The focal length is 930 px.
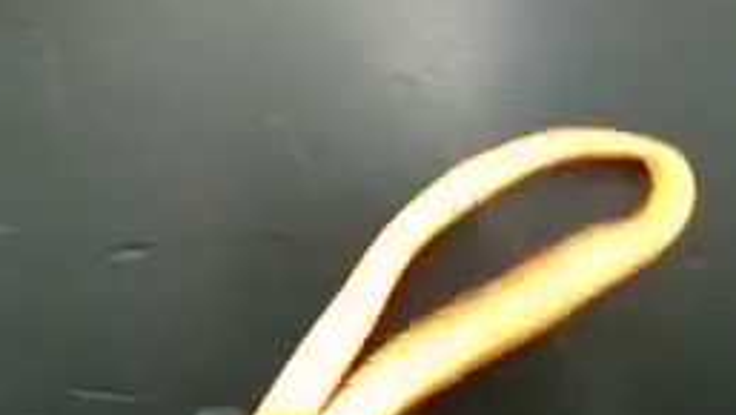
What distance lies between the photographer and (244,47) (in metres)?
0.098

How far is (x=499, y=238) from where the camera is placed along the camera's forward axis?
3.74 inches

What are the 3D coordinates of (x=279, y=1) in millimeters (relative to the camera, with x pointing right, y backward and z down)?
(-9, -97, -21)

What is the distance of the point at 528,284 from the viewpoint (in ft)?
0.310

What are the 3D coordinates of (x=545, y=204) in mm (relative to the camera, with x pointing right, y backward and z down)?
(17, -95, 0)

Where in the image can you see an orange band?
(499, 281)

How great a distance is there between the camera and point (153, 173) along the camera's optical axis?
3.85 inches

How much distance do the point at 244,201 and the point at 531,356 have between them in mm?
33

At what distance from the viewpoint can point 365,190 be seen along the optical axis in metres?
0.098

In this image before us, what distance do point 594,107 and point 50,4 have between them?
57mm

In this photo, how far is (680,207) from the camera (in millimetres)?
95

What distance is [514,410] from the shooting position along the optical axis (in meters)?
0.096

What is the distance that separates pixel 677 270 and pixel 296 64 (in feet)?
0.142

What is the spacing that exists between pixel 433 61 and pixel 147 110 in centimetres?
3.0

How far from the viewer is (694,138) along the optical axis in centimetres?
9.8
